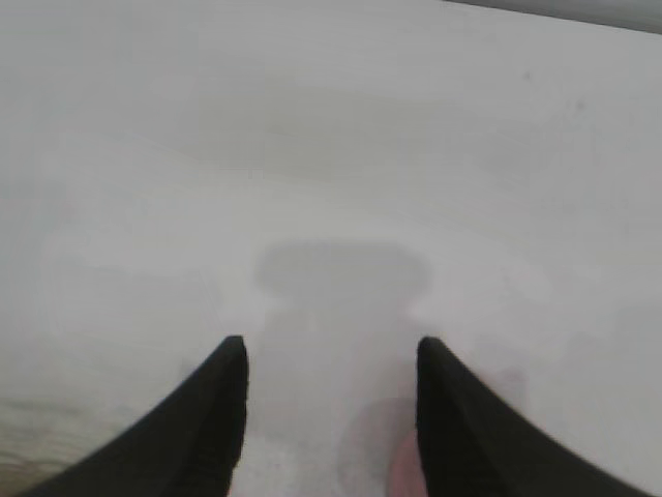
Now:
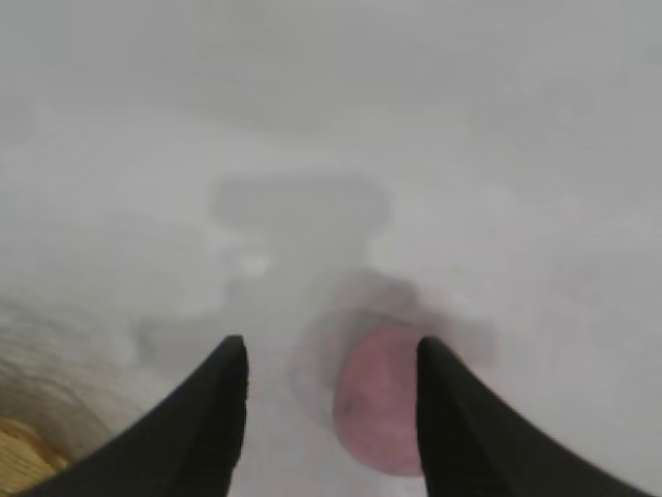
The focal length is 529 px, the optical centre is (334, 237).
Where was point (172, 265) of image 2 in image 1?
hidden
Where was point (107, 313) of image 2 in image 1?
hidden
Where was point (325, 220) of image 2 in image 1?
[375, 319]
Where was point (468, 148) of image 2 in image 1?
[506, 243]
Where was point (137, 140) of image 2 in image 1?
[202, 256]
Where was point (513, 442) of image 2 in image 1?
on the gripper
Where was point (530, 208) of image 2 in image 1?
[574, 297]
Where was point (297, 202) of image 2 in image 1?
[348, 303]
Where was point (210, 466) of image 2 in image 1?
on the gripper
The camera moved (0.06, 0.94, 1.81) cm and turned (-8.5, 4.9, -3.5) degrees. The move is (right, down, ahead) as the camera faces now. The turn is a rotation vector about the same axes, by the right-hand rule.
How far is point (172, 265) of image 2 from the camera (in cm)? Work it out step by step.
Match in image 1: hidden, so can't triangulate
Depth: about 23.7 cm
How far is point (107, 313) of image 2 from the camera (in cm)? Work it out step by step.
Match in image 1: hidden, so can't triangulate
Depth: about 23.7 cm
